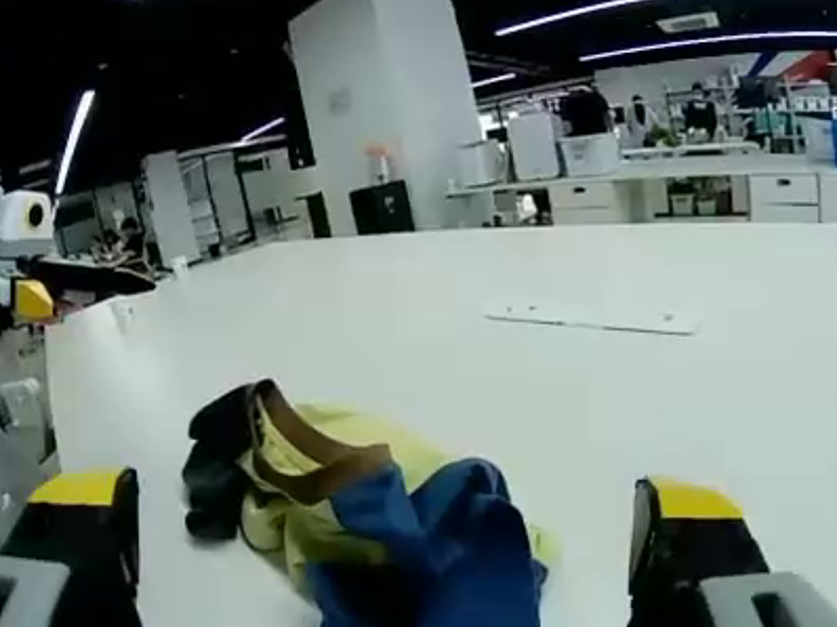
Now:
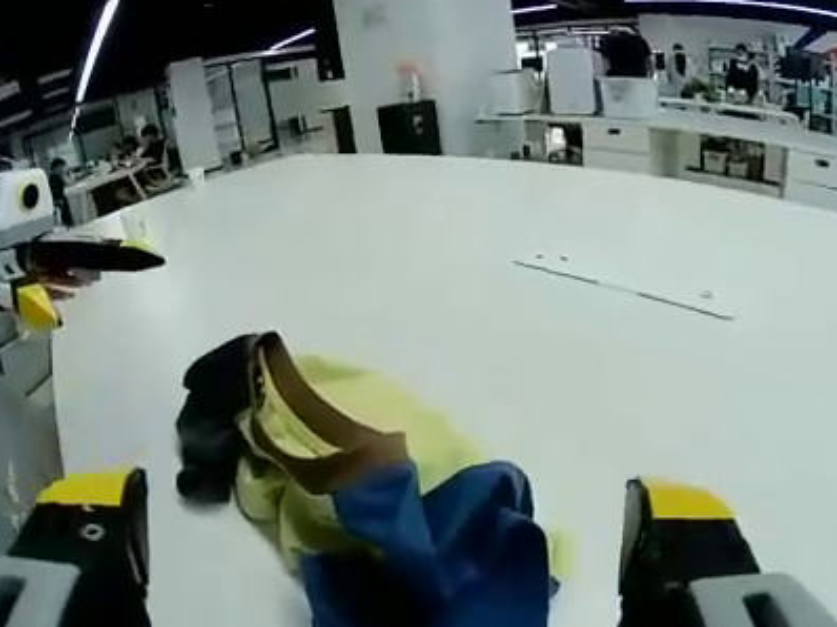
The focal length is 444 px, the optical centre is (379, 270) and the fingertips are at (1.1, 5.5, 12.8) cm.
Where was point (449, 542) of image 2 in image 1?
[434, 524]
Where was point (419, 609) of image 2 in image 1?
[414, 591]
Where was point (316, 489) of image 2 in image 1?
[312, 499]
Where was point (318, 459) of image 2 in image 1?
[311, 473]
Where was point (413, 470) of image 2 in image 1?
[396, 470]
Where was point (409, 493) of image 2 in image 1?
[394, 488]
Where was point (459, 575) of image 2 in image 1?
[447, 554]
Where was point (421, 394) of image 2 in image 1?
[406, 425]
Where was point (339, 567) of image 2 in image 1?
[341, 572]
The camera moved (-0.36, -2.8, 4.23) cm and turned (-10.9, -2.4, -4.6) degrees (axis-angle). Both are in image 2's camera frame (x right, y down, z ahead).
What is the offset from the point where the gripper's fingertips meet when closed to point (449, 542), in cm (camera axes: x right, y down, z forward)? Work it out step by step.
Match in image 1: (434, 524)
Lens distortion: large, but it mostly cancels out here
Corrected for the turn = (434, 524) rotated by (10.9, 2.4, 4.6) degrees = (432, 427)
Disparity in y = 427 − 542 = -115 px
Pixels from centre = 427 − 270 = 157 px
Depth = (focal length × move down − pixels from centre × move ahead) ÷ disparity = (444 × (-2.8) − 157 × 4.23) ÷ (-115) = (-1243.2 − 664.11) ÷ (-115) = -1907.31 ÷ (-115) = 16.6 cm
Right of the camera ≈ 3.0 cm
Down from the camera ≈ 11.9 cm
From the fingertips = (right, down, depth) − fingertips = (3.0, 11.9, 16.6) − (1.1, 5.5, 12.8) = (1.9, 6.4, 3.8) cm
Between the fingers? no
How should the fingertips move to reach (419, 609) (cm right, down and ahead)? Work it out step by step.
Match in image 1: (414, 591)
Lens distortion: too large to triangulate
Estimated depth ≈ 14.7 cm
Right of the camera ≈ 1.7 cm
Down from the camera ≈ 14.3 cm
From the fingertips = (right, down, depth) − fingertips = (1.7, 14.3, 14.7) − (1.1, 5.5, 12.8) = (0.6, 8.8, 1.9) cm
Between the fingers? no
